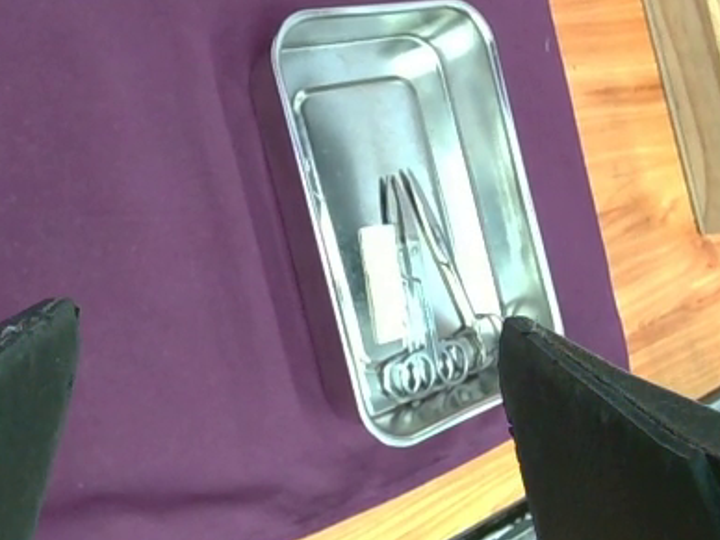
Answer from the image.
Along the viewing direction, how far away is the spot at column 370, row 171?
(A) 0.095 m
(B) 0.973 m
(C) 0.206 m
(D) 0.448 m
D
I'd like the distance from the camera to the spot at column 136, row 295.
(A) 0.523 m
(B) 0.361 m
(C) 0.249 m
B
Depth reading at the spot at column 128, row 47?
(A) 0.366 m
(B) 0.242 m
A
Estimate how far from the lens the spot at column 128, row 117 is.
(A) 0.110 m
(B) 0.364 m
(C) 0.200 m
B
What's the camera's distance to the spot at column 598, row 537?
(A) 0.154 m
(B) 0.105 m
B
Please report the distance between the lens and the spot at column 179, row 214.
(A) 0.246 m
(B) 0.377 m
(C) 0.578 m
(D) 0.160 m
B
Between the spot at column 136, row 295 and the spot at column 179, row 214, how far is it?
(A) 0.097 m
(B) 0.025 m
(C) 0.049 m
C
